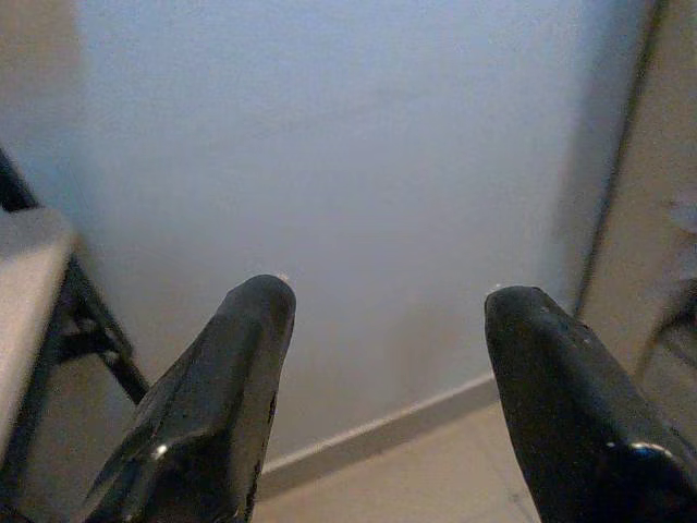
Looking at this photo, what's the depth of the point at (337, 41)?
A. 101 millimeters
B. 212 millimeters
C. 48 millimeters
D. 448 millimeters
D

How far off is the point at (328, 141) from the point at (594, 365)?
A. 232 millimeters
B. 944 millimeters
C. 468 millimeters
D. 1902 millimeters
C

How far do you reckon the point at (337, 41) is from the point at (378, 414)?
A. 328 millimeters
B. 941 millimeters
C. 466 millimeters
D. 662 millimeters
D

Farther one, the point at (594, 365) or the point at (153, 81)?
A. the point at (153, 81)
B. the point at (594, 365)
A

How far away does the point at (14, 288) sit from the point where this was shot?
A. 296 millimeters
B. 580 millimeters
A

